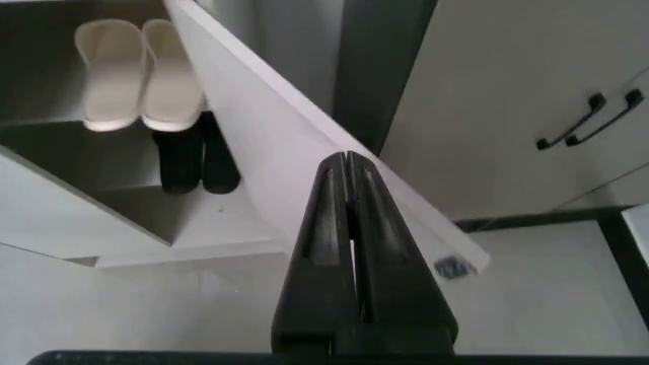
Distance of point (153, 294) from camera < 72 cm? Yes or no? No
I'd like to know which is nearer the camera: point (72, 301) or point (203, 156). Point (203, 156)
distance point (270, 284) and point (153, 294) 32.2 cm
